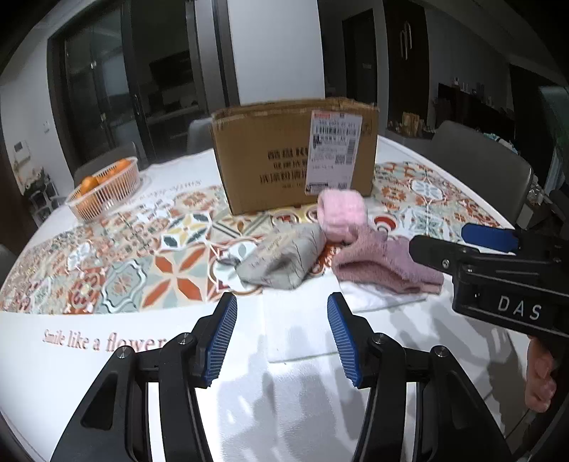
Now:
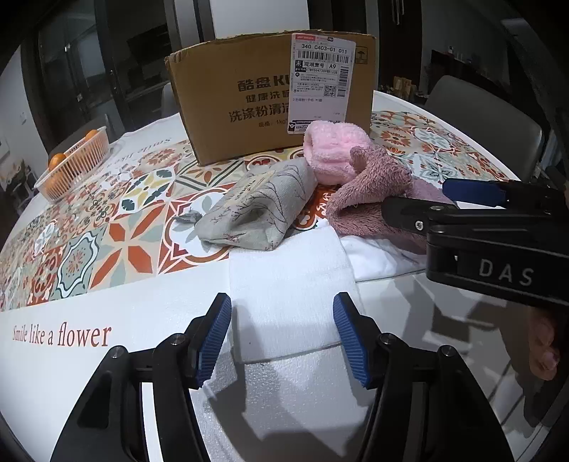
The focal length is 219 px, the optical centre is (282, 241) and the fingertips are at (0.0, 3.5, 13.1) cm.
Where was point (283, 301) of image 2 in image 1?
[300, 323]
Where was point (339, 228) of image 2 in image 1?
[339, 276]
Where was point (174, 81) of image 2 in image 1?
[216, 145]
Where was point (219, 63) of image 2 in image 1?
[253, 135]
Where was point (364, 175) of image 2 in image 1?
[356, 245]
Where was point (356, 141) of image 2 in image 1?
[355, 210]
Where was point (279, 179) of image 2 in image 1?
[300, 240]
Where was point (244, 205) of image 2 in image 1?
[275, 258]
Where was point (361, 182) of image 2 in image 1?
[354, 249]
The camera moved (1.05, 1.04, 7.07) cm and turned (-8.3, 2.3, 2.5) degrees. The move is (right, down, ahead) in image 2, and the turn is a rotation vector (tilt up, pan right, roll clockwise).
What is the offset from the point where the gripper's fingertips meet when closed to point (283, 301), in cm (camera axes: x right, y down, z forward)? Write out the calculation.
Same point in image 1: (300, 323)
Lens distortion: too large to triangulate
Depth by eye ≈ 13.0 cm
Right of the camera = (x - centre x) * depth / focal length = (283 - 282) * 13.0 / 219 = 0.1 cm
Down from the camera = (y - centre y) * depth / focal length = (301 - 241) * 13.0 / 219 = 3.6 cm
Offset = (right, down, depth) - fingertips = (0.1, 3.6, 13.0) - (0.0, 3.5, 13.1) = (0.1, 0.1, -0.1) cm
Would the fingertips close on that exact spot? yes
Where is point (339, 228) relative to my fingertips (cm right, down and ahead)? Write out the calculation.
Same point in image 1: (339, 276)
Lens distortion: small
Without the rotation = (339, 276) rotated by (8.3, -2.3, -2.5) degrees = (330, 242)
Shift in y = 242 - 228 = 14 px
Pixels from centre = 242 - 241 = 1 px
Depth = (focal length * move down - pixels from centre * move ahead) / shift = (219 * 1.04 - 1 * 7.07) / 14 = (227.76 - 7.07) / 14 = 220.69 / 14 = 15.8 cm
Right of the camera = (x - centre x) * depth / focal length = (339 - 282) * 15.8 / 219 = 4.1 cm
Down from the camera = (y - centre y) * depth / focal length = (228 - 241) * 15.8 / 219 = -0.9 cm
Offset = (right, down, depth) - fingertips = (4.1, -0.9, 15.8) - (0.0, 3.5, 13.1) = (4.1, -4.4, 2.7) cm
Would the fingertips close on that exact spot? no
